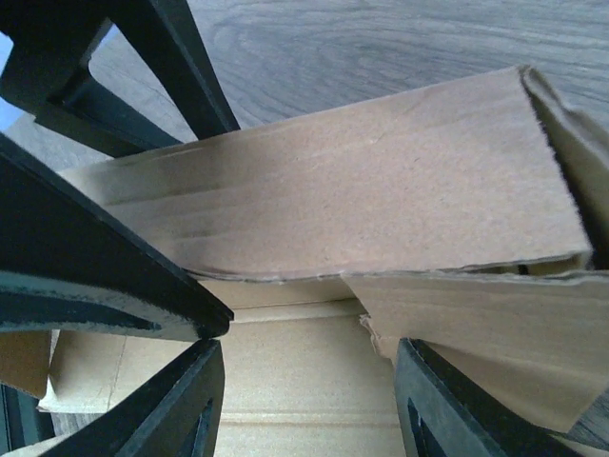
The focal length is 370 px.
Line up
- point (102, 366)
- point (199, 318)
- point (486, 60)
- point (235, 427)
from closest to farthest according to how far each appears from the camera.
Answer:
1. point (199, 318)
2. point (235, 427)
3. point (102, 366)
4. point (486, 60)

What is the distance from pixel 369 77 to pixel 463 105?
184mm

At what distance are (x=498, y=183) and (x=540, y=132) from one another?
13 mm

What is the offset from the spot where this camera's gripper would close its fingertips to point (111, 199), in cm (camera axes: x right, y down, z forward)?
(-5.6, -4.3, 1.0)

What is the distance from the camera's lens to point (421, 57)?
234 millimetres

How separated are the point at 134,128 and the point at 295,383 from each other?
4.44 inches

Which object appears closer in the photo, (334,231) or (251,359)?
(334,231)

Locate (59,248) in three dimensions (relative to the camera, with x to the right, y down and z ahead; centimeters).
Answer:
(-3.5, 0.3, 5.3)

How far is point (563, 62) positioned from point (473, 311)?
0.608 ft

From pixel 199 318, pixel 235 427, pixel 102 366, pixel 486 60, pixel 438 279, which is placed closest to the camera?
pixel 438 279

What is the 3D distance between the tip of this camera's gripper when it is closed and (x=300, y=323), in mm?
67

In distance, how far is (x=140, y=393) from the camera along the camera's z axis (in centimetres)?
6.5

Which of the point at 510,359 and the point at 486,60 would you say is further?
the point at 486,60

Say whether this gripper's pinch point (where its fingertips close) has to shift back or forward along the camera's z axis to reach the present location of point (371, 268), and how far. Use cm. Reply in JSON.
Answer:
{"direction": "back", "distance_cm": 3.0}

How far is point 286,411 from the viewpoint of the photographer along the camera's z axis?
14.8cm

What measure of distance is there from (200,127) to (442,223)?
7.1 cm

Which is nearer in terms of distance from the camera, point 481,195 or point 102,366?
point 481,195

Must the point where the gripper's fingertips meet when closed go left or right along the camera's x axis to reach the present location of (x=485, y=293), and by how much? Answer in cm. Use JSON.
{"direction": "right", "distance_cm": 3.0}

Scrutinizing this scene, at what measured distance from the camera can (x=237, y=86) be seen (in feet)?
1.008

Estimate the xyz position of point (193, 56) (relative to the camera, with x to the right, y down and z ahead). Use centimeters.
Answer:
(-2.7, -4.2, 9.0)

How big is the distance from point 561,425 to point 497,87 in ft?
0.315

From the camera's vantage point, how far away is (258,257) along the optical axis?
3.04 inches

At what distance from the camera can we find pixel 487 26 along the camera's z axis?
0.735 feet

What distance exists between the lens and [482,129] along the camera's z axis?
2.79 inches

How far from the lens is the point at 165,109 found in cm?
33.8

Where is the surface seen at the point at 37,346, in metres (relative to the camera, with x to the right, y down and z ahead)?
(-0.121, 0.054, 0.167)

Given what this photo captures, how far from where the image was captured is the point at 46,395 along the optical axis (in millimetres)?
178
